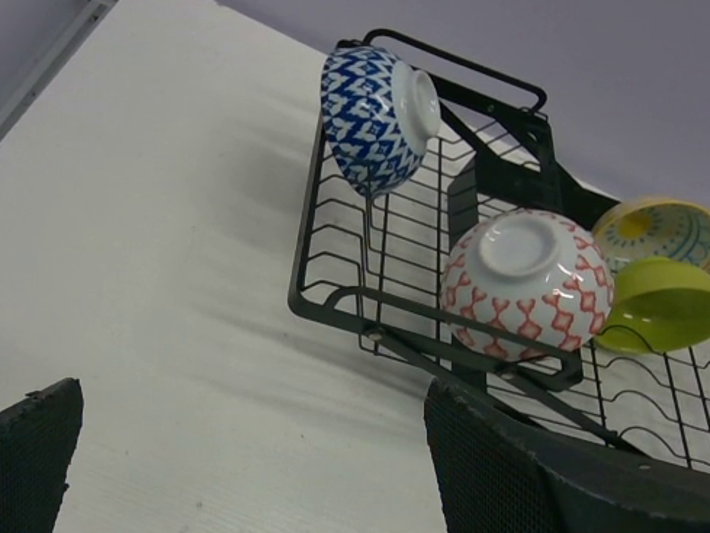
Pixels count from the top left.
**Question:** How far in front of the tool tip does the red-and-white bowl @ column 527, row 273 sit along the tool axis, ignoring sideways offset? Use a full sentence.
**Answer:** Along where the gripper points, the separation between its tips and the red-and-white bowl @ column 527, row 273 is 0.178 m.

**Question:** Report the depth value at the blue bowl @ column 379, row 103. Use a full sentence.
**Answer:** The range from the camera to the blue bowl @ column 379, row 103 is 0.387 m.

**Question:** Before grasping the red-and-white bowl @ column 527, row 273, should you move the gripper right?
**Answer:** Yes.

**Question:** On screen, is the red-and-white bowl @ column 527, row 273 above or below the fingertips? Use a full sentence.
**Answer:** In the picture, the red-and-white bowl @ column 527, row 273 is above the fingertips.

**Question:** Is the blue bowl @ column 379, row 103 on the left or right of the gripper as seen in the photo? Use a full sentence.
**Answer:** Relative to the end effector, the blue bowl @ column 379, row 103 falls on the right.

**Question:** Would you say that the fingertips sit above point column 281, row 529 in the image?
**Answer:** Yes.

